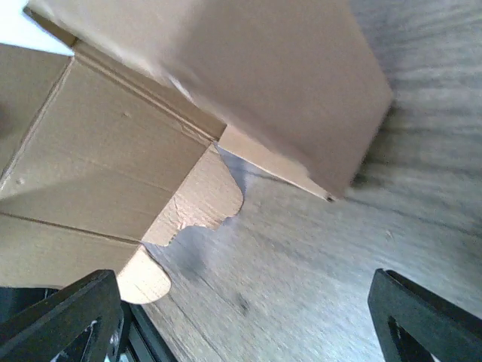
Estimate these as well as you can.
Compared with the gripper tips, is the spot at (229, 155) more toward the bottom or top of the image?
top
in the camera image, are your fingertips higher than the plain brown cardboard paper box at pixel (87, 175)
no
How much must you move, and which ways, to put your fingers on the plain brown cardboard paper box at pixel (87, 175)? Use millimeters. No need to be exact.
left 89 mm, up 4 mm, forward 79 mm
